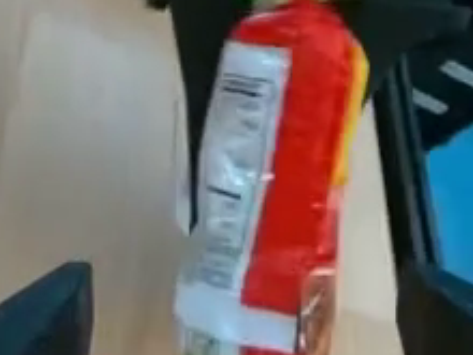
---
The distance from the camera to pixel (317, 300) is 14.7 centimeters.
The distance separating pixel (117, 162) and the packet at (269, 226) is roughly 13.3 centimeters.
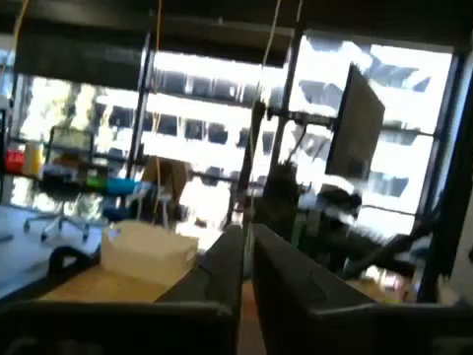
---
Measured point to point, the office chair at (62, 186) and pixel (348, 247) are 178.6 centimeters apart.
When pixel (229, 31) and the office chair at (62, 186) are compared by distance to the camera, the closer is the office chair at (62, 186).
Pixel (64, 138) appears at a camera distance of 338.1 centimeters.
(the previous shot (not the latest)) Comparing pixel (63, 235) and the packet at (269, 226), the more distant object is pixel (63, 235).
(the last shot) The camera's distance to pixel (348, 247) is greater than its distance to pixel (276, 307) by 104.8 centimeters.
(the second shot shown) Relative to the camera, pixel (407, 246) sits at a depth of 76.1 centimeters.
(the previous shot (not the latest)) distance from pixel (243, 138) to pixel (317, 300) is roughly 3.7 centimeters
